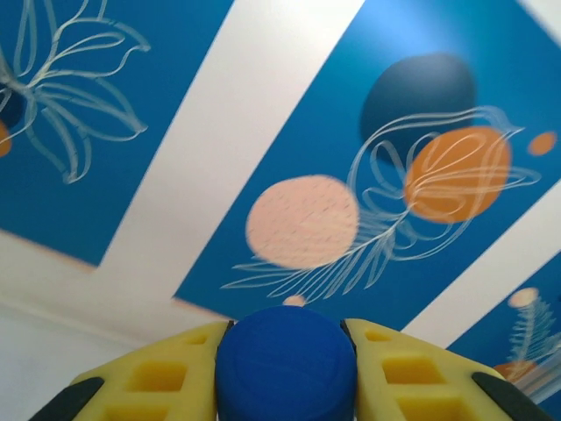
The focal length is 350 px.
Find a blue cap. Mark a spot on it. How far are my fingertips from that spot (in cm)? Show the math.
Where the fingertips would meet: pixel (286, 338), depth ≈ 9.4 cm
Blue cap: pixel (287, 361), depth ≈ 6.9 cm
Ahead = object depth - fingertip depth = 6.9 - 9.4 = -2.5 cm
Right of the fingertips ≈ 0.0 cm
Down from the fingertips ≈ -0.5 cm
Total distance = √(ahead² + right² + down²) = √((-2.5)² + 0.0² + (-0.5)²) = 2.5 cm
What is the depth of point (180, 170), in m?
0.47
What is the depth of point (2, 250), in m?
0.50
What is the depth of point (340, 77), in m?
0.43
